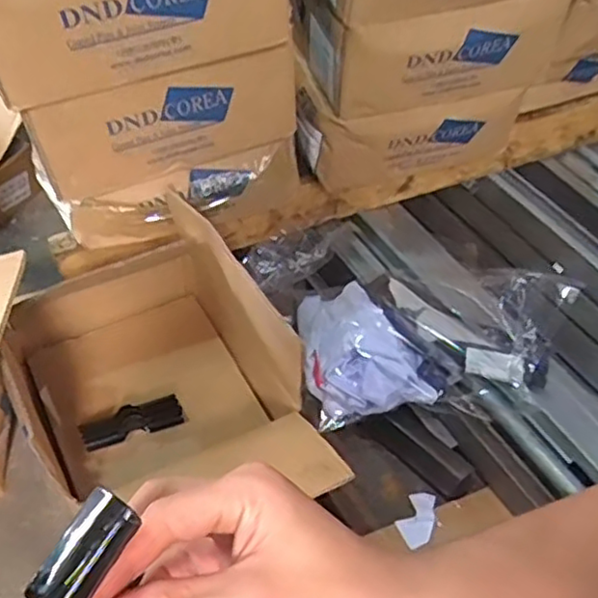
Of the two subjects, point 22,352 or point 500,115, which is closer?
point 22,352

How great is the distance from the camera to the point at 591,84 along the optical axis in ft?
3.777

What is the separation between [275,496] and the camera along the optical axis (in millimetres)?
276

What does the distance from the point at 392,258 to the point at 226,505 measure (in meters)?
0.804

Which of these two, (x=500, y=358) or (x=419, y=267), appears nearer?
(x=500, y=358)

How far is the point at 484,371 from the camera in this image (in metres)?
0.871

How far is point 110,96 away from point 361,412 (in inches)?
19.04

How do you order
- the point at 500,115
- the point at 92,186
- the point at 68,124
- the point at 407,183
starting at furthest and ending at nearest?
the point at 407,183 > the point at 500,115 > the point at 92,186 > the point at 68,124

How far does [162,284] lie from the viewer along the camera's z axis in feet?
3.249

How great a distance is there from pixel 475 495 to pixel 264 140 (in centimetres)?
53.6

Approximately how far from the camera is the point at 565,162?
1225 millimetres

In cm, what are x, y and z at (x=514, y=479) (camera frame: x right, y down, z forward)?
(28.2, 23.8, 87.8)

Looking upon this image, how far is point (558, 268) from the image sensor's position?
107.9 centimetres

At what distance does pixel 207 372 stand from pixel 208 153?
0.953ft

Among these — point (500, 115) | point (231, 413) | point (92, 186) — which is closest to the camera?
point (92, 186)

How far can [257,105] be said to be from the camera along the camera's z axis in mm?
797

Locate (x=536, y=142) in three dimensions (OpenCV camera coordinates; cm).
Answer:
(40.0, -26.2, 117.8)

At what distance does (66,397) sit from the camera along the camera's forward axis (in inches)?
34.89

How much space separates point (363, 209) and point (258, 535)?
2.881 feet

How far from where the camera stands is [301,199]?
1.020m

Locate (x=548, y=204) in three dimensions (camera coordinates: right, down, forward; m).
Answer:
(0.422, -0.157, 1.177)

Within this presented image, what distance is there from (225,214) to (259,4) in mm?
323

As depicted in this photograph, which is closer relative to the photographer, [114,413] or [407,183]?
[114,413]
